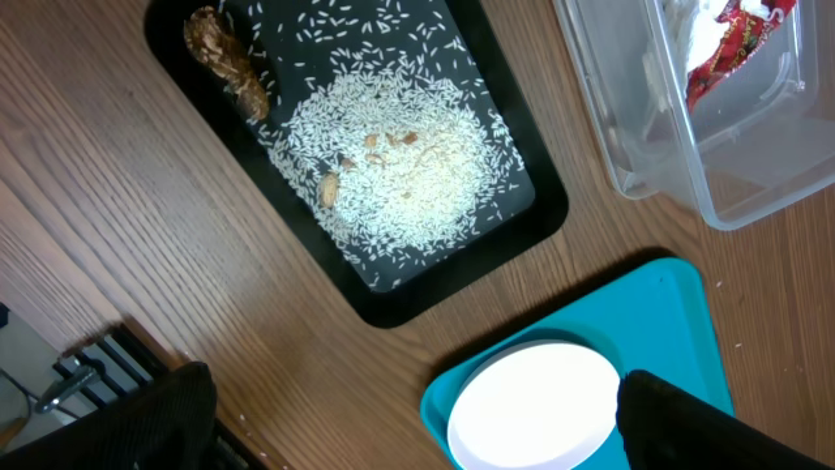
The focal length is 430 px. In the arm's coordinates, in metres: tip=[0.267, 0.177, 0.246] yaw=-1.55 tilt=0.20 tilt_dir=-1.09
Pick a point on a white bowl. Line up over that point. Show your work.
White bowl: pixel (531, 419)
Going straight down, the gripper lands at: (360, 165)
Gap right in the picture ~ 0.172 m
Gap up in the picture ~ -0.281 m
Picture right, in the arm's axes = (cos(yaw), sin(yaw)) = (cos(-1.55), sin(-1.55)) = (0.021, -1.000)
Picture up, in the arm's axes = (-sin(yaw), cos(yaw)) = (1.000, 0.021)
Move = gap right * picture right + gap up * picture up = 0.172 * (0.021, -1.000) + (-0.281) * (1.000, 0.021) = (-0.277, -0.178) m
New position = tip + move = (0.267, 0.177) + (-0.277, -0.178) = (-0.010, -0.001) m
Distance to move = sqrt((-0.277)**2 + (-0.178)**2) = 0.329 m
Already lined up (within 0.02 m)? 0.329 >= 0.02, so no
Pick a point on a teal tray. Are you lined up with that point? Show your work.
Teal tray: pixel (642, 320)
Going straight down, the gripper lands at: (360, 165)
Gap right in the picture ~ 0.281 m
Gap up in the picture ~ -0.168 m
Picture right, in the arm's axes = (cos(yaw), sin(yaw)) = (cos(-1.55), sin(-1.55)) = (0.021, -1.000)
Picture up, in the arm's axes = (-sin(yaw), cos(yaw)) = (1.000, 0.021)
Move = gap right * picture right + gap up * picture up = 0.281 * (0.021, -1.000) + (-0.168) * (1.000, 0.021) = (-0.162, -0.285) m
New position = tip + move = (0.267, 0.177) + (-0.162, -0.285) = (0.105, -0.108) m
Distance to move = sqrt((-0.162)**2 + (-0.285)**2) = 0.328 m
Lined up (within 0.02 m)? 0.328 >= 0.02, so no
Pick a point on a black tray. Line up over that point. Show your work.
Black tray: pixel (386, 308)
Going straight down, the gripper lands at: (360, 165)
Gap right in the picture ~ 0.017 m
Gap up in the picture ~ -0.123 m
Picture right, in the arm's axes = (cos(yaw), sin(yaw)) = (cos(-1.55), sin(-1.55)) = (0.021, -1.000)
Picture up, in the arm's axes = (-sin(yaw), cos(yaw)) = (1.000, 0.021)
Move = gap right * picture right + gap up * picture up = 0.017 * (0.021, -1.000) + (-0.123) * (1.000, 0.021) = (-0.123, -0.020) m
New position = tip + move = (0.267, 0.177) + (-0.123, -0.020) = (0.144, 0.157) m
Distance to move = sqrt((-0.123)**2 + (-0.020)**2) = 0.125 m
Already lined up (within 0.02 m)? 0.125 >= 0.02, so no
